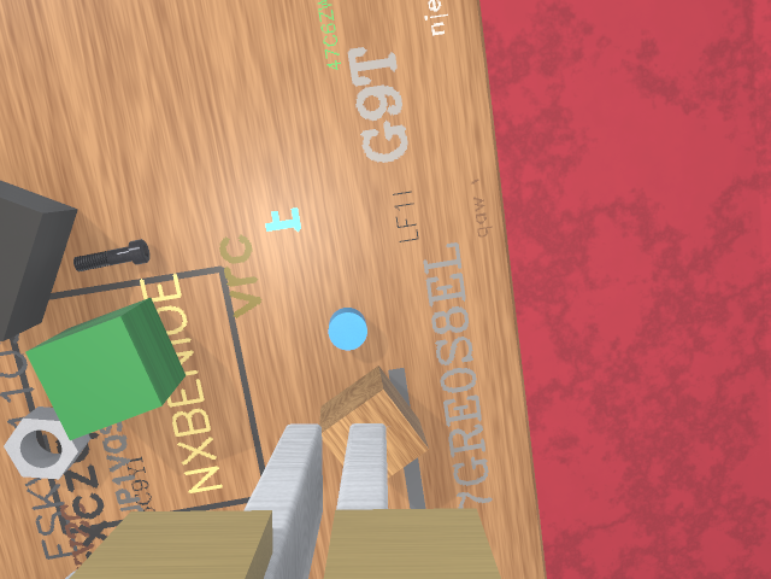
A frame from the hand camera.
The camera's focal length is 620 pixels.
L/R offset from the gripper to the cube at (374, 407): Right by 0.6 centimeters
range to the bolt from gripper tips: 22.5 centimeters
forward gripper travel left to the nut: 19.2 centimeters
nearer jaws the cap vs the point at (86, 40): The cap
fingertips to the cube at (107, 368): 19.1 centimeters
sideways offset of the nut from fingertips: Left by 17.3 centimeters
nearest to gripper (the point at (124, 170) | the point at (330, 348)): The point at (330, 348)
